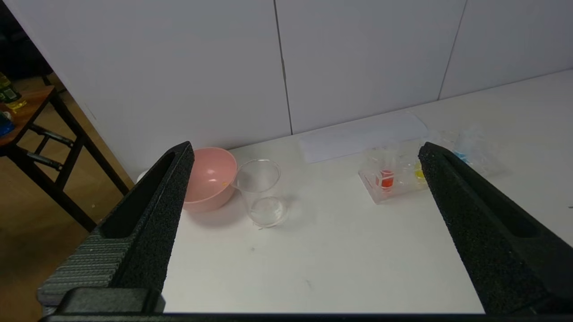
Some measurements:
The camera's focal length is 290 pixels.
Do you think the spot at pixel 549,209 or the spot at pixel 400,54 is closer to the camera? The spot at pixel 549,209.
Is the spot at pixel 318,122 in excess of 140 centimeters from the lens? No.
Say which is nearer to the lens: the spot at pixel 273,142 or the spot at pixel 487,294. The spot at pixel 487,294.
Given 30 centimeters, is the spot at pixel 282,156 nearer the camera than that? No.
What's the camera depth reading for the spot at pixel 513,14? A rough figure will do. 63 centimeters.
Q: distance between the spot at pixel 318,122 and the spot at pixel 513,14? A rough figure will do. 48 centimeters.
